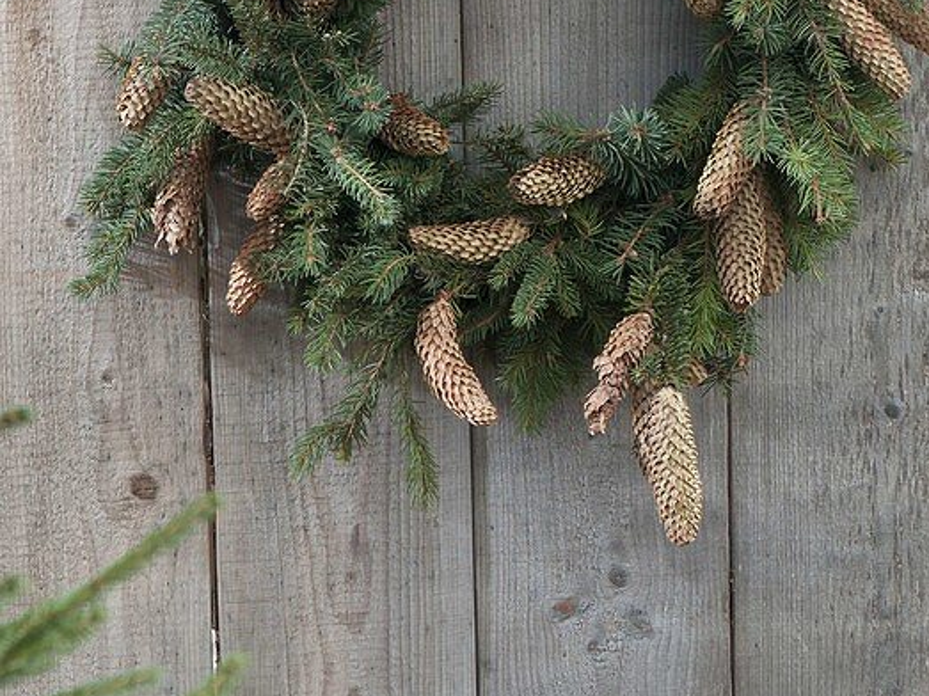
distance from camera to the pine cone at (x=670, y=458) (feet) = 6
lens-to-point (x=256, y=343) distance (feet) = 7
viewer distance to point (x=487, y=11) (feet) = 7
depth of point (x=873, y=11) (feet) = 7
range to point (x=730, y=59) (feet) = 7
